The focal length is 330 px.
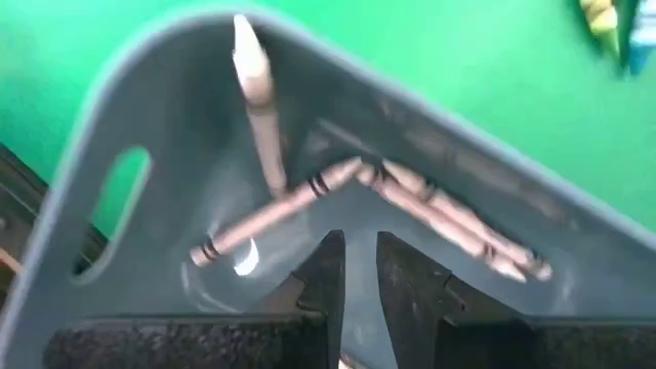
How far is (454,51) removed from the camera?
0.143 m

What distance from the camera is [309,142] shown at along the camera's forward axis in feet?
0.487

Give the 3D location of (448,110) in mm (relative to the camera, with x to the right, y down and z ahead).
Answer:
(52, -34, 147)

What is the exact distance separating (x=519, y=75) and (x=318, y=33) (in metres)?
0.090

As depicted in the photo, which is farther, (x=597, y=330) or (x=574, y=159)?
(x=574, y=159)

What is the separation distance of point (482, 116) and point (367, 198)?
0.207 ft

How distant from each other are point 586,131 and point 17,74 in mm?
264

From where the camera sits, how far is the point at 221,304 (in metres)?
0.168

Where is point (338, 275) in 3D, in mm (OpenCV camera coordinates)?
(2, 20, 74)

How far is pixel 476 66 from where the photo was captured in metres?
0.144

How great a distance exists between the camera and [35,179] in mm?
163

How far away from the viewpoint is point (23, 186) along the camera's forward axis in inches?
6.27

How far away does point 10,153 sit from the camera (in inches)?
6.40

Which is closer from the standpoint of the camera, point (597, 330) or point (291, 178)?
point (597, 330)

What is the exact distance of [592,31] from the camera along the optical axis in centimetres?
13.5

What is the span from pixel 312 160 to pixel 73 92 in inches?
4.66

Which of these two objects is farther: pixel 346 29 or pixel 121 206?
pixel 121 206

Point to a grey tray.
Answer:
(134, 113)
